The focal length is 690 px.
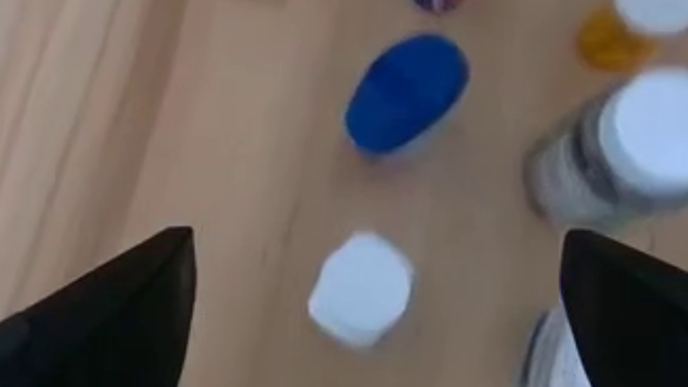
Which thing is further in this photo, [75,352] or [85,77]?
[85,77]

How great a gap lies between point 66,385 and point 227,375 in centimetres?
37.0

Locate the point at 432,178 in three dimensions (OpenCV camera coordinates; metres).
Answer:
(0.051, -0.009, 0.401)

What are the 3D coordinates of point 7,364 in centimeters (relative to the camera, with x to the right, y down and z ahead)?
(-3.1, 1.6, 6.3)

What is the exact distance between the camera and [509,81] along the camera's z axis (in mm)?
414

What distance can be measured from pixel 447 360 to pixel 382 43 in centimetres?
18.9

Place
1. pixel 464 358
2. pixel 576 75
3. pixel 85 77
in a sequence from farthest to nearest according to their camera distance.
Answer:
pixel 85 77 > pixel 576 75 > pixel 464 358

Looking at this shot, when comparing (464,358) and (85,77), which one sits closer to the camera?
(464,358)

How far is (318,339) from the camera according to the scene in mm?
384

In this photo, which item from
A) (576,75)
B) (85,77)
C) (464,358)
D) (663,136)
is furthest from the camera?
(85,77)

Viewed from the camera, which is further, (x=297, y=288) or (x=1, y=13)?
(x=1, y=13)

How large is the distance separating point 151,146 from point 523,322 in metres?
0.254

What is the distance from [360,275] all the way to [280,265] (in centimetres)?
13.6

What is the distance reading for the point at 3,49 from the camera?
456 millimetres

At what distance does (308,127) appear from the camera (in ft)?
1.475

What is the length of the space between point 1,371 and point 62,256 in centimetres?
39.8

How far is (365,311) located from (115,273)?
22.3cm

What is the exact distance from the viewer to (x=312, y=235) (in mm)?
395

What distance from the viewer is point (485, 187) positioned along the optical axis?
40.1cm

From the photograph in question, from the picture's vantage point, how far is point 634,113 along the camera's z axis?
0.288 metres

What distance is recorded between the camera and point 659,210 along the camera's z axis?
313 millimetres

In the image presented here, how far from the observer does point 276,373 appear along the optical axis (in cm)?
38.0

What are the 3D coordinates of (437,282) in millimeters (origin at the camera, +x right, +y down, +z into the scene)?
(52, 49, 390)
